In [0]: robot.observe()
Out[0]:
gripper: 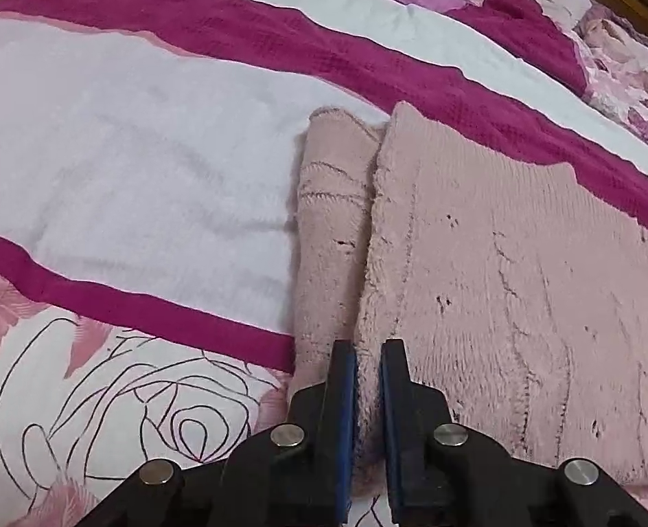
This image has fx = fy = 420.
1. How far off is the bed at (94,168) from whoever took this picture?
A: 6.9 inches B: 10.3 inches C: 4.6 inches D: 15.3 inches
A
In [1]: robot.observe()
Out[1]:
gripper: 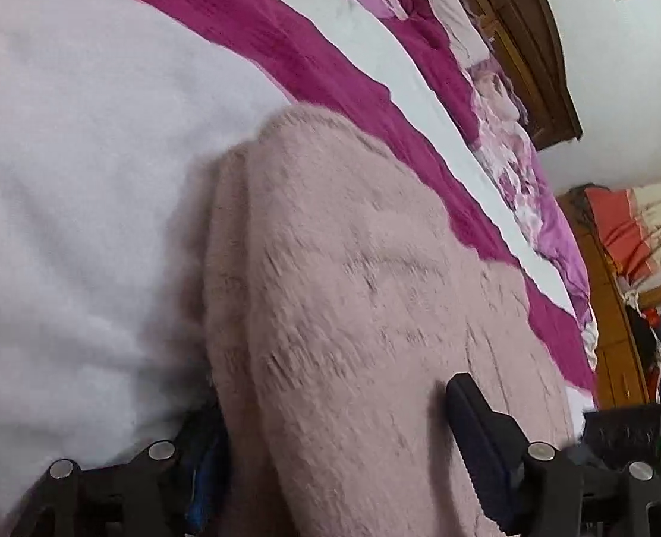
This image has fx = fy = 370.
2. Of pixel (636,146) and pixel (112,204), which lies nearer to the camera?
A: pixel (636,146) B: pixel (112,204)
B
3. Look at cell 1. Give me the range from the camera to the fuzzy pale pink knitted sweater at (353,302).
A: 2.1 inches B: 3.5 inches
B
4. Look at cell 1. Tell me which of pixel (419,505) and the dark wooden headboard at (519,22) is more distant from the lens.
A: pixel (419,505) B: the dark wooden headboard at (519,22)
B
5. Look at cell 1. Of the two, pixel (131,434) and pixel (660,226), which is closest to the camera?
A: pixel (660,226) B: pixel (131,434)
B
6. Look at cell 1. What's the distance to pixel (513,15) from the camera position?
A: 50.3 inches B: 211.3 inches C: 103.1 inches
A
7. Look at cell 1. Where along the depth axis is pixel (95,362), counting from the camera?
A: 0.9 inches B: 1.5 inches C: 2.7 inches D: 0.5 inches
C
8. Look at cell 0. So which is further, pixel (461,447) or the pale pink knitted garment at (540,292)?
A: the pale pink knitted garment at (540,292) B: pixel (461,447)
A
